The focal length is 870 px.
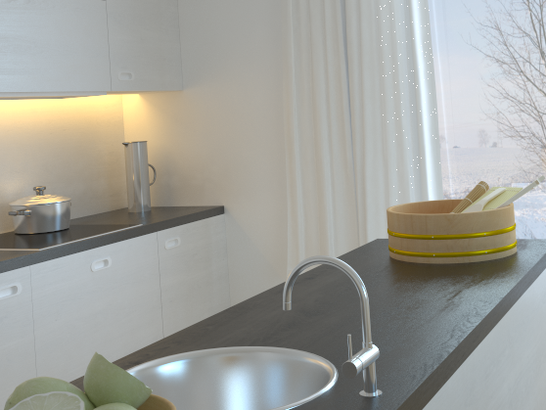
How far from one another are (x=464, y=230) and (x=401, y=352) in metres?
0.89

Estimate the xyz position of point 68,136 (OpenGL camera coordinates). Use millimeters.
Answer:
(-1005, 337, -4261)

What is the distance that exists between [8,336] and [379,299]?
5.24 ft

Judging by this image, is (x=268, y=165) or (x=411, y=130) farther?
(x=268, y=165)

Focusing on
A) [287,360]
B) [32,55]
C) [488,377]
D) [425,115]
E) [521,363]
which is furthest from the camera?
[425,115]

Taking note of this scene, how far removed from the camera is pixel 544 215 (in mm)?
3813

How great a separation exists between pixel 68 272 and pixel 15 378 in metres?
0.44

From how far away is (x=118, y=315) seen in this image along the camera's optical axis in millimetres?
3673

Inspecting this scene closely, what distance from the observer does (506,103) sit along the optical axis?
12.5 ft

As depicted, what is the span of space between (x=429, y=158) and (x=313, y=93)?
627 mm

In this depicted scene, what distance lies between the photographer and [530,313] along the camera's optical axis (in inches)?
88.8

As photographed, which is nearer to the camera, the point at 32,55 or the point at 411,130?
the point at 32,55

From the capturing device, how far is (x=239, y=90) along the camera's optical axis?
4.32 m

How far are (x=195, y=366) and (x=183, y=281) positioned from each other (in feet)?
7.96

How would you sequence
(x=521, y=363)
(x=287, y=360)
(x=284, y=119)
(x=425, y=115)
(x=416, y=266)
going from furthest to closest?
(x=284, y=119) > (x=425, y=115) > (x=416, y=266) > (x=521, y=363) > (x=287, y=360)

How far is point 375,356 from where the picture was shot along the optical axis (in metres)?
1.39

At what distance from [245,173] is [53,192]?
929 millimetres

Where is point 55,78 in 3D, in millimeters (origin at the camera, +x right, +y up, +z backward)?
(-909, 526, -3600)

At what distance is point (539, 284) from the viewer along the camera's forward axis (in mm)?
2383

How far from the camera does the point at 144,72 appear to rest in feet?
13.7

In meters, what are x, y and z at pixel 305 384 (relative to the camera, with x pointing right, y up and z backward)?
(0.06, -0.32, -1.62)

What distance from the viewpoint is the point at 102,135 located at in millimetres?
4498

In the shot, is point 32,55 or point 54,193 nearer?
point 32,55
